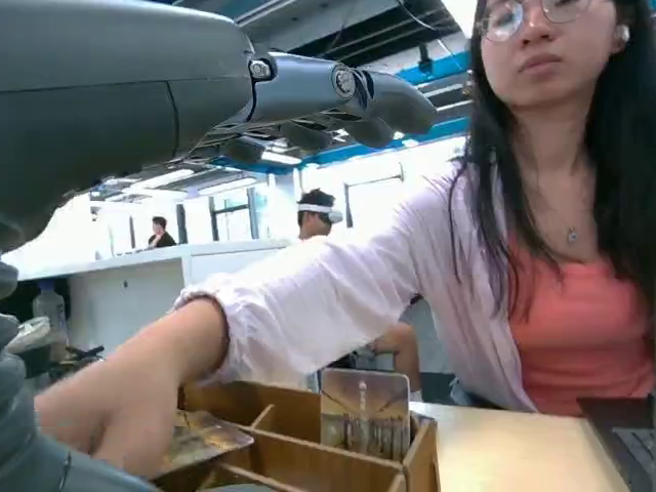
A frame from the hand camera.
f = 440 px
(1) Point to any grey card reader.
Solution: Not visible.
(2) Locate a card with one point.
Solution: x=363, y=411
